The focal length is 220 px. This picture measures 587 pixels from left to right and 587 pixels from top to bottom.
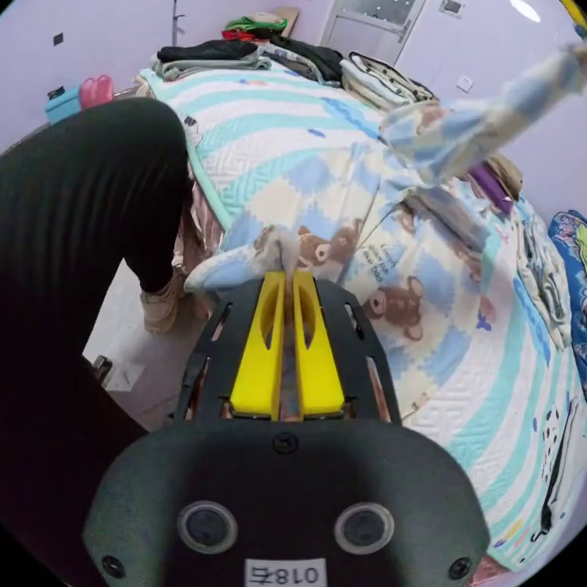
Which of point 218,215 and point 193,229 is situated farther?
point 193,229

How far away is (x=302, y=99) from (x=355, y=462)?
620 millimetres

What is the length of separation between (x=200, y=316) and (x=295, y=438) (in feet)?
2.251

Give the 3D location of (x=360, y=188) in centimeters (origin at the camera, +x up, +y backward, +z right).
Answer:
(13.8, -26.3, 9.0)

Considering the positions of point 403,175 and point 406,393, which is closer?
point 406,393

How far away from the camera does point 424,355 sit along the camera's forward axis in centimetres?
19.8

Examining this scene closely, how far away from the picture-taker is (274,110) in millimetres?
330

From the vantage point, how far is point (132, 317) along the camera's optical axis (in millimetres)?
619

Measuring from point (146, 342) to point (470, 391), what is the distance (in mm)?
792

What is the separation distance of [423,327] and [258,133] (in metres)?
0.351

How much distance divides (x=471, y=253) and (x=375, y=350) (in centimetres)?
31.4

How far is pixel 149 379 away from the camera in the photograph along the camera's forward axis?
568mm

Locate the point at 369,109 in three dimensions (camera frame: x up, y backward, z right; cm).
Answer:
(59.2, -53.1, 25.4)

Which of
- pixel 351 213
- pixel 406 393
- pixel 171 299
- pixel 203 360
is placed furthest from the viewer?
pixel 171 299

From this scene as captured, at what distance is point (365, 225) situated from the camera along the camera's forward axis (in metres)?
0.242

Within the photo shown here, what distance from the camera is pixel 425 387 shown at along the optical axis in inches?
7.54

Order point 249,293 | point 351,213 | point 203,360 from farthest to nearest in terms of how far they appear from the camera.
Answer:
point 351,213
point 249,293
point 203,360

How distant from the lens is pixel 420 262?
0.770 ft

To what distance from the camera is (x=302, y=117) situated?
348mm

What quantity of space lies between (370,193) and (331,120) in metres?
0.284

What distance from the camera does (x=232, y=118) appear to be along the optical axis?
0.290 m

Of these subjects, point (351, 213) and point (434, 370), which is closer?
point (434, 370)

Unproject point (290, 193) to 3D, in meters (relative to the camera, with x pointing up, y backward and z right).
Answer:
(0.120, -0.245, -0.004)
